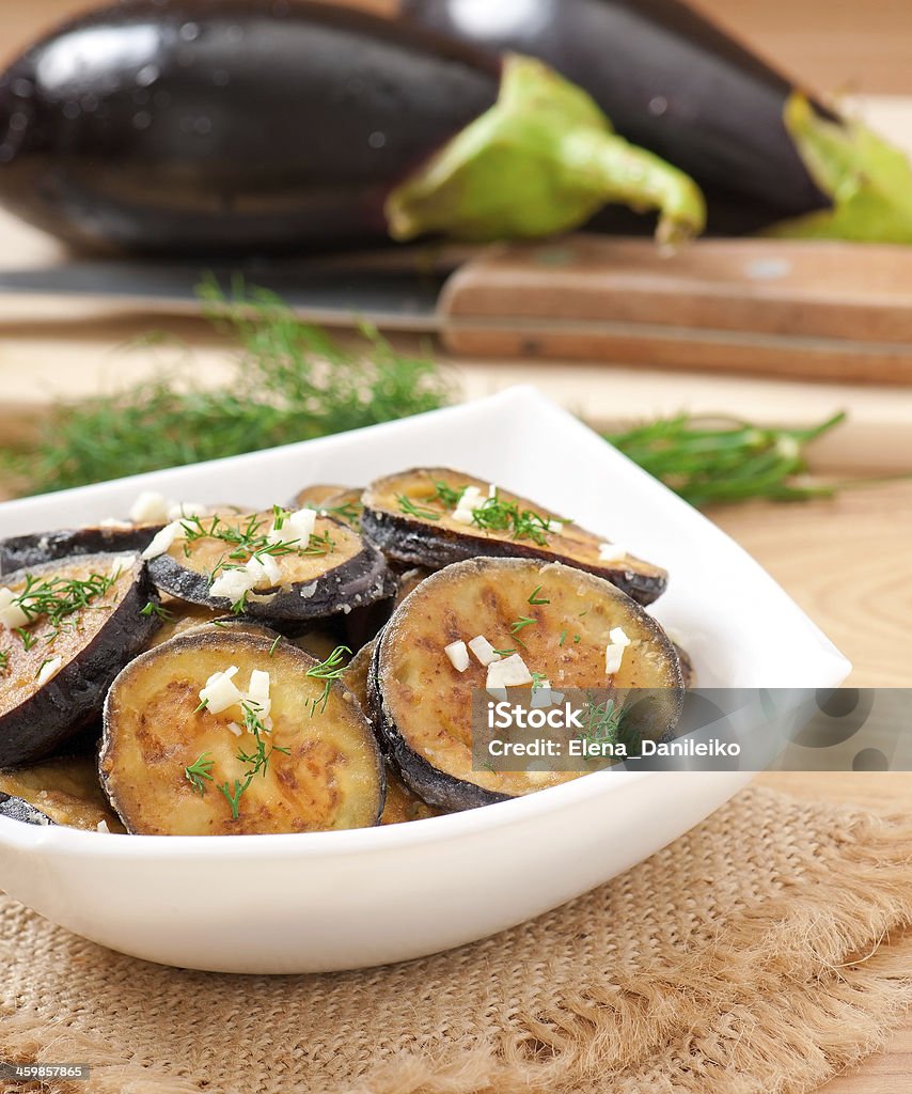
Before the grasp: does the green eggplant calyx at (539, 170) fit within a 3 inches grip aperture?
[A] Yes [B] No

A

For a two-finger grasp, how wide is the fried eggplant slice at (543, 645)?
[A] 1.0 inches [B] 2.1 inches

B

which one closer to camera, the fresh dill bunch at (237, 409) or the green eggplant calyx at (539, 170)?
[A] the green eggplant calyx [B] the fresh dill bunch

B

